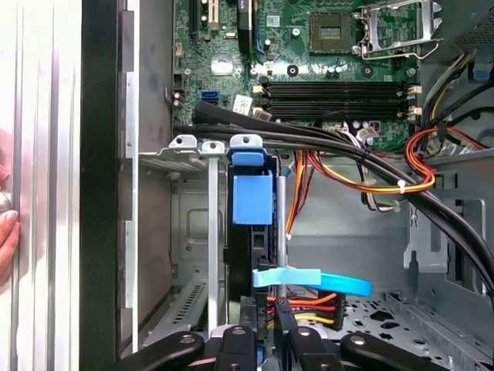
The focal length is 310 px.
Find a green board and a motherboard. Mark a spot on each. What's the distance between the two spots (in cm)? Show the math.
Green board: pixel (279, 15), depth ≈ 30.7 cm
Motherboard: pixel (283, 61), depth ≈ 30.5 cm
Gap across the image ≈ 4.8 cm
Depth gap = 30.7 - 30.5 = 0.2 cm
Straight-line distance = sqrt(gap across the image^2 + depth gap^2) = sqrt(4.8^2 + 0.2^2) = 4.8 cm
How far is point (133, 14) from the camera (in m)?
0.156
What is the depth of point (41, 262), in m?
0.327
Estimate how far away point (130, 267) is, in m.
0.155
